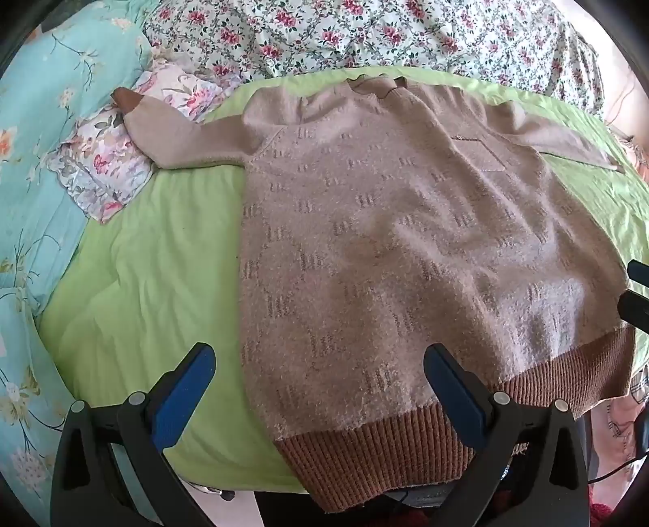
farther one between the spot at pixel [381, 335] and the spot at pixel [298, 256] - The spot at pixel [298, 256].
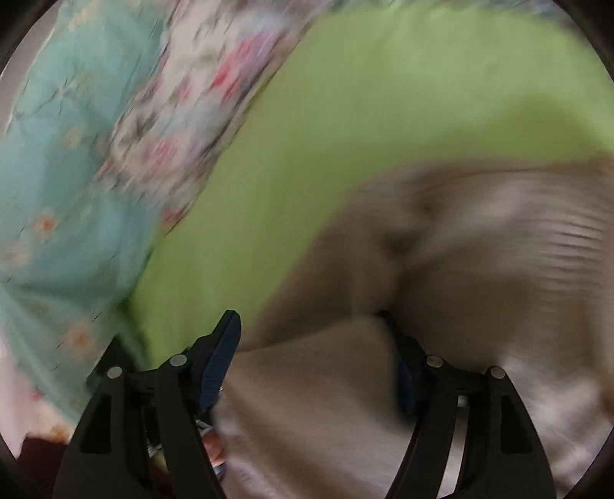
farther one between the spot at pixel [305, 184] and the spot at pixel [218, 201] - The spot at pixel [218, 201].
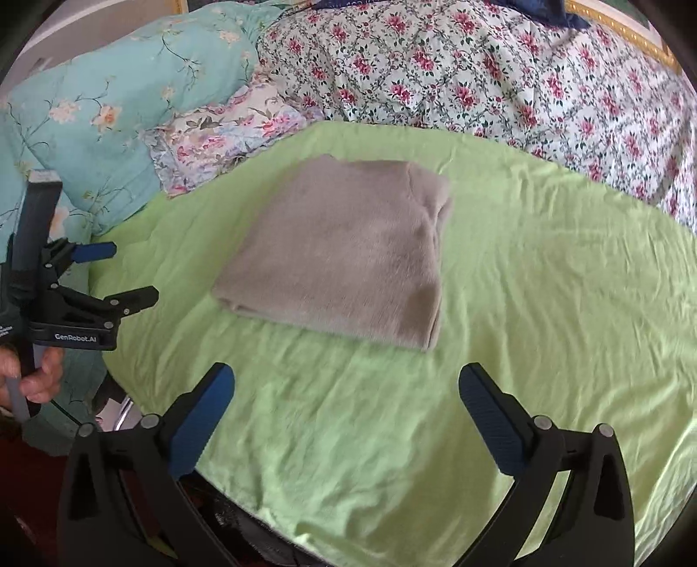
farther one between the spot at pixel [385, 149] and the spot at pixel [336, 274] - The spot at pixel [385, 149].
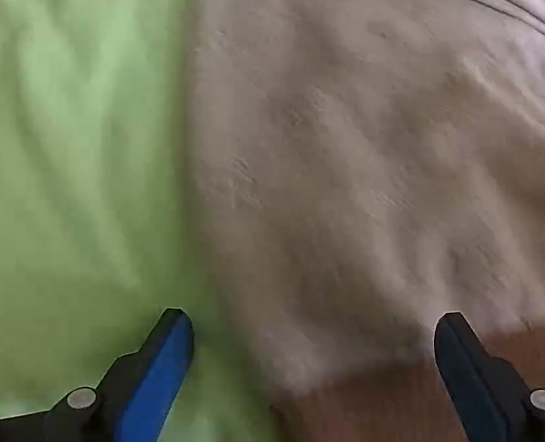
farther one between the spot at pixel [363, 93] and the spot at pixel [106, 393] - The spot at pixel [363, 93].
